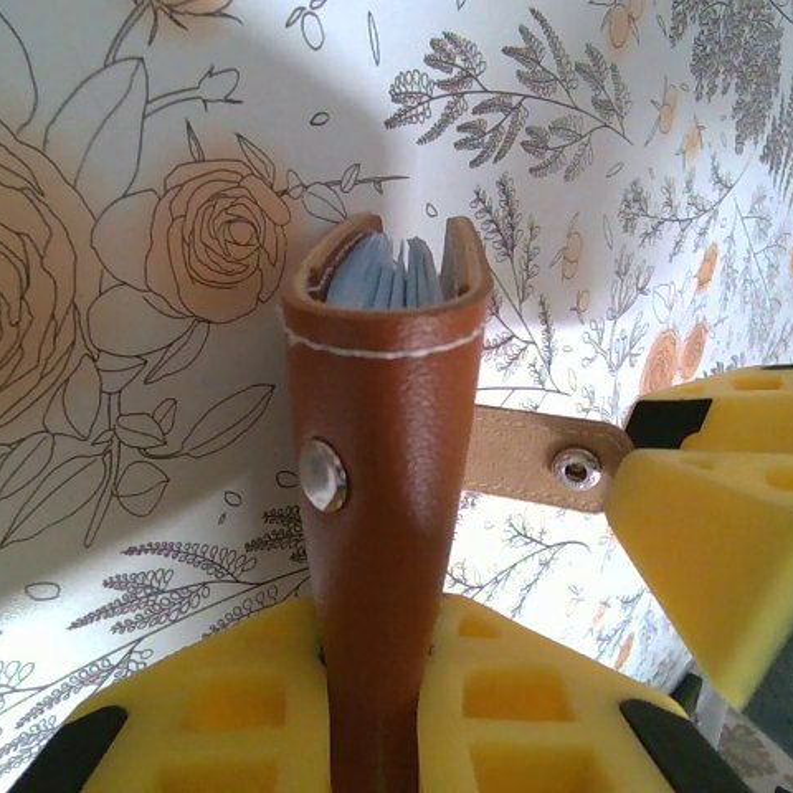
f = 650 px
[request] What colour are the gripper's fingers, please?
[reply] Yellow with black parts
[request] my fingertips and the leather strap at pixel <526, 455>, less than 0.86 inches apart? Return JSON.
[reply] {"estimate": false}
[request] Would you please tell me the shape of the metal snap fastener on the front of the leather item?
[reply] The metal snap fastener is round.
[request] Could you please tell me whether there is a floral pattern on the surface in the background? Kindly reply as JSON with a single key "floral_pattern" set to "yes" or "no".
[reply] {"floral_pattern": "yes"}
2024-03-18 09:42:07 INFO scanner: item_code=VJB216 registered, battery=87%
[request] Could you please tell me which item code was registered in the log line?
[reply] The registered item code was VJB216.
